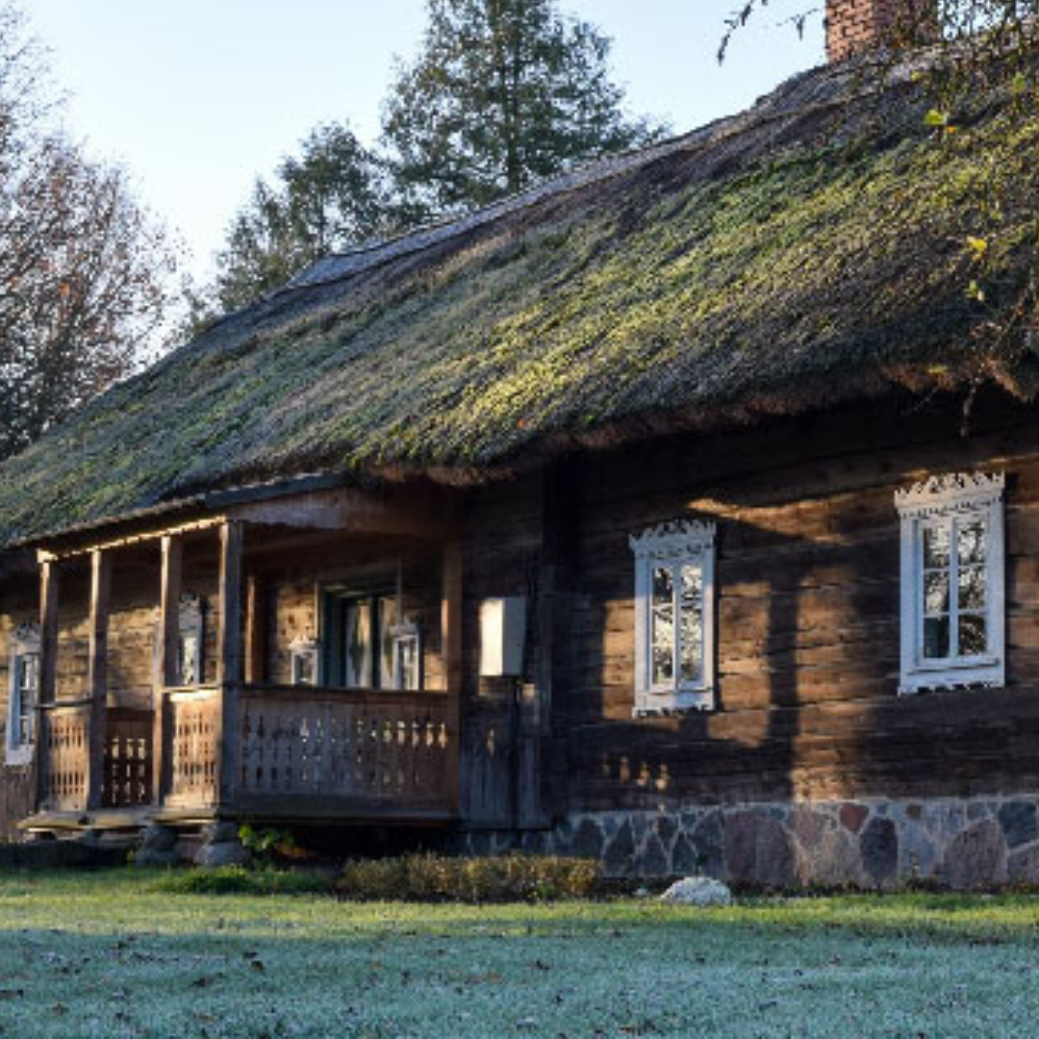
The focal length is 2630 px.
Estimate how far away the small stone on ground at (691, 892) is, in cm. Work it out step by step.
Edges: (661, 893), (731, 893)
Actual size ≈ 40.8 cm
Apparent size = 731 - 661 = 70 px
Depth = focal length · actual size / apparent size = 2630 · 40.8 / 70 = 1532.9 cm
